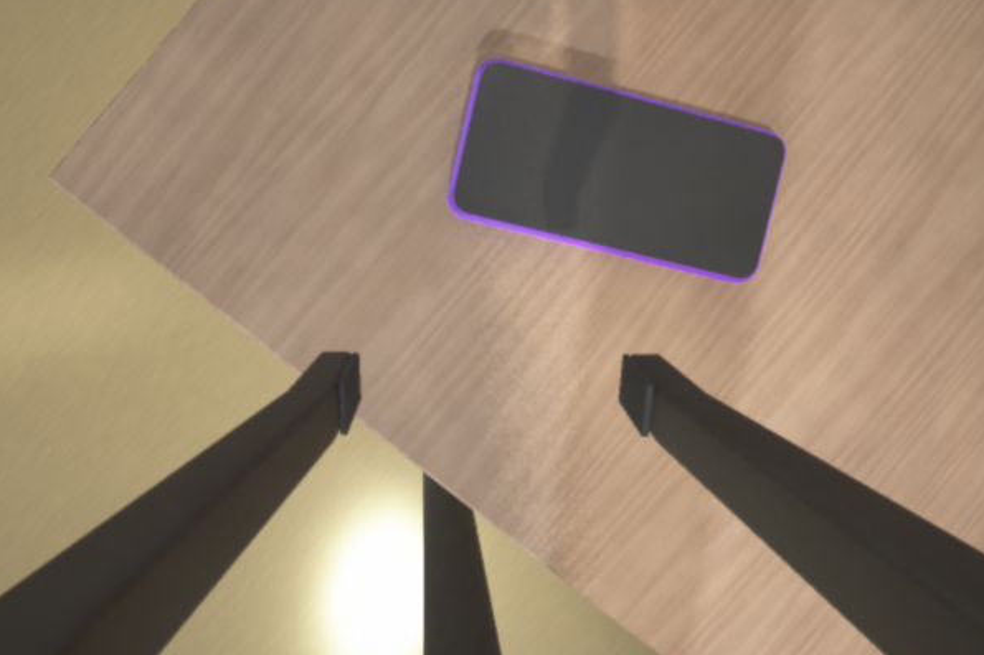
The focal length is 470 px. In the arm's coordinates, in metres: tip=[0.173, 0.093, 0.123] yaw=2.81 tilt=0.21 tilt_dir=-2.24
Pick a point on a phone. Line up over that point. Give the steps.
Phone: at (615, 172)
Where the gripper would land: (464, 329)
Offset right in the picture ~ 0.064 m
Offset up in the picture ~ 0.069 m
Picture right, in the arm's axes = (cos(yaw), sin(yaw)) = (cos(2.81), sin(2.81)) = (-0.946, 0.326)
Picture up, in the arm's axes = (-sin(yaw), cos(yaw)) = (-0.326, -0.946)
Move = offset right * picture right + offset up * picture up = 0.064 * (-0.946, 0.326) + 0.069 * (-0.326, -0.946) = (-0.083, -0.044) m
New position = tip + move = (0.173, 0.093) + (-0.083, -0.044) = (0.090, 0.049) m
Length of the move = sqrt((-0.083)**2 + (-0.044)**2) = 0.094 m
Lined up before the move (within 0.02 m)? 0.094 >= 0.02, so no
